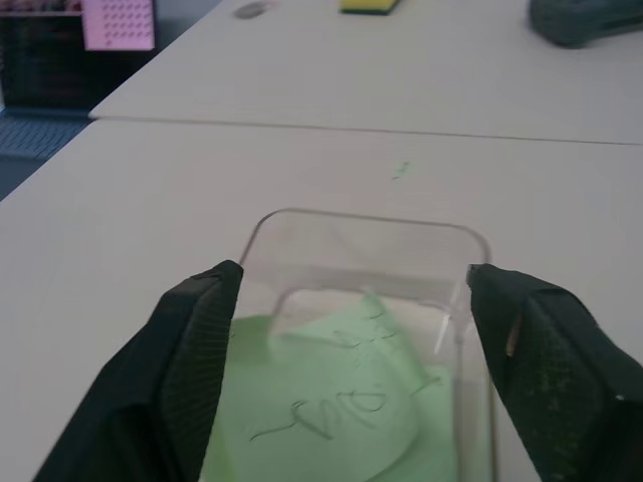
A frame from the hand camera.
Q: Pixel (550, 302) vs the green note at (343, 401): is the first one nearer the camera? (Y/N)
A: Y
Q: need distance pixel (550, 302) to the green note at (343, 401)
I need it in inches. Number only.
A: 4.4
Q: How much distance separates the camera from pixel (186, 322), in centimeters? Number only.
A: 6.8
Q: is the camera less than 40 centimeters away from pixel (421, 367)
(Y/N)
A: Y
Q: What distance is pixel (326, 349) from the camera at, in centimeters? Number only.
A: 17.9
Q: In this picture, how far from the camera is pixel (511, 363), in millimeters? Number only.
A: 78
